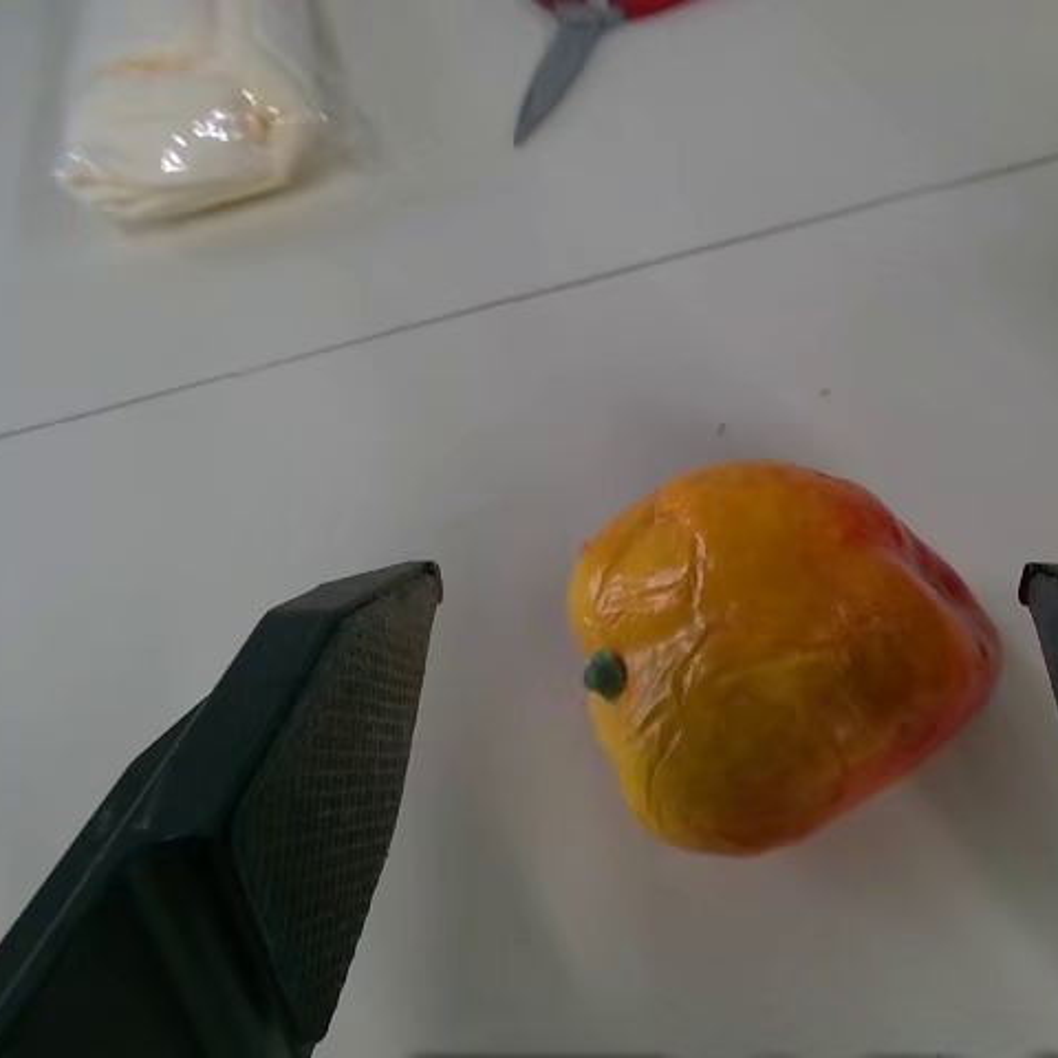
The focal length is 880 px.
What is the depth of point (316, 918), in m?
0.068
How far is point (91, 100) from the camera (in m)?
0.252
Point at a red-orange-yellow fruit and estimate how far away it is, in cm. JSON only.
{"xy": [776, 657], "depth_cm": 11.4}
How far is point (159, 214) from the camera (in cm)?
23.8
